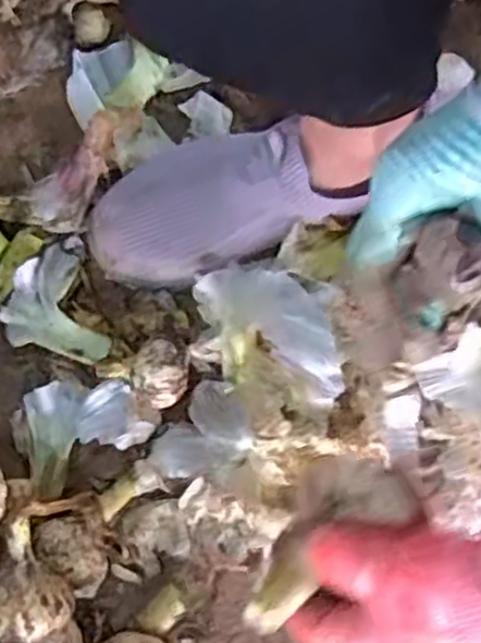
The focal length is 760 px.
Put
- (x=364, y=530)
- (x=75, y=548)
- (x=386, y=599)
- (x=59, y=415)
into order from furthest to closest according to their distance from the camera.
(x=59, y=415) > (x=75, y=548) > (x=364, y=530) > (x=386, y=599)

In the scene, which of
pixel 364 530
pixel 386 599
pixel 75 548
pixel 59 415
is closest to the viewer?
pixel 386 599

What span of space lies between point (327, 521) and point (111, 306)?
232mm

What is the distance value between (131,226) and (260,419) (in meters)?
0.14

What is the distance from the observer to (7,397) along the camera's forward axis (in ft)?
1.61

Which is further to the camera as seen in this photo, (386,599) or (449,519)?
(449,519)

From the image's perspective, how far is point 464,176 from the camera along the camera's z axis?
26.6 cm

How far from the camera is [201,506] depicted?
0.45 metres

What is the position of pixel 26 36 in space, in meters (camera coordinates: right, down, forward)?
(-0.159, -0.209, 0.559)

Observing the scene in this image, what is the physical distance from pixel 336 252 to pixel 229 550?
0.19 meters

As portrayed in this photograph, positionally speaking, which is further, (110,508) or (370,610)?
(110,508)

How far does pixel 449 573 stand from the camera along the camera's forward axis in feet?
0.94

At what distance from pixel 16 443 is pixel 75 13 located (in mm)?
312

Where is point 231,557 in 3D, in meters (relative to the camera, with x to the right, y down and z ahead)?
(-0.006, 0.143, 0.452)

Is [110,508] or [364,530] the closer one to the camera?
[364,530]

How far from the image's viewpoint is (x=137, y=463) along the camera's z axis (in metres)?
0.47

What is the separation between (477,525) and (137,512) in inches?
7.80

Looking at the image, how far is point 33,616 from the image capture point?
1.254 feet

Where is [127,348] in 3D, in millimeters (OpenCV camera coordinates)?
(-75, 18, 493)

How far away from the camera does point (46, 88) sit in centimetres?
55.4

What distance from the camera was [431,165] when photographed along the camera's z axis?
27.0 cm

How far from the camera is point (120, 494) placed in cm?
46.0

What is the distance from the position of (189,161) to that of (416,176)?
0.800ft
